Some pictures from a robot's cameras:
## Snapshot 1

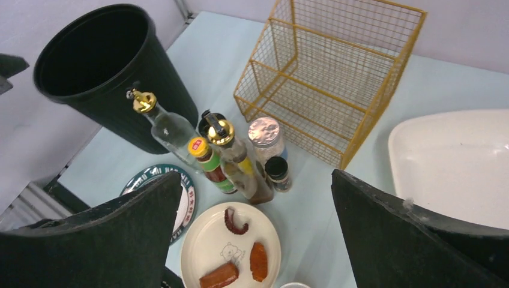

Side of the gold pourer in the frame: left.
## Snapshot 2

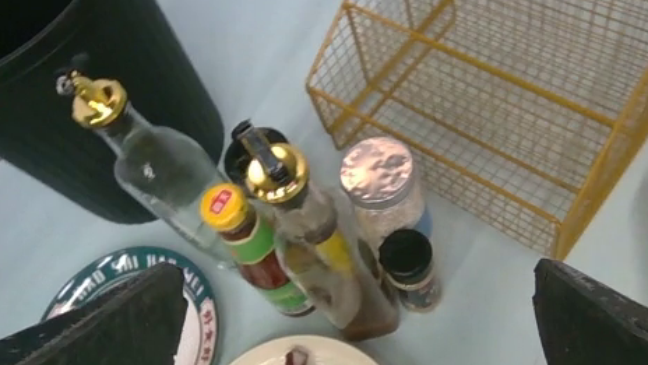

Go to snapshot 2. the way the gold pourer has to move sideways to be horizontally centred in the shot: right.
